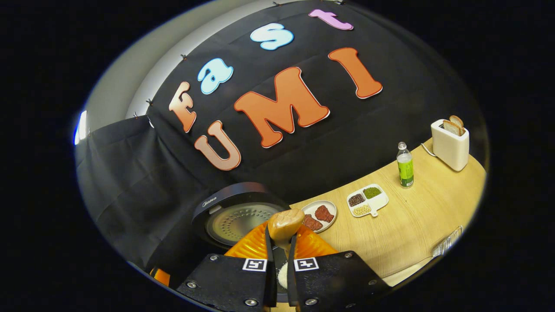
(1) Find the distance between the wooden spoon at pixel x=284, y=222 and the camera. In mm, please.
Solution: About 105 mm.
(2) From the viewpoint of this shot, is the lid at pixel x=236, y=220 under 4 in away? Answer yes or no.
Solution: No.
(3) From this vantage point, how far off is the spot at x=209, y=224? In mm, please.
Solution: About 229 mm.
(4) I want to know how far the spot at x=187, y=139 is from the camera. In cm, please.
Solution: About 82.3 cm.
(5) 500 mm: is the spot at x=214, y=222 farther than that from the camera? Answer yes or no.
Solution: No.
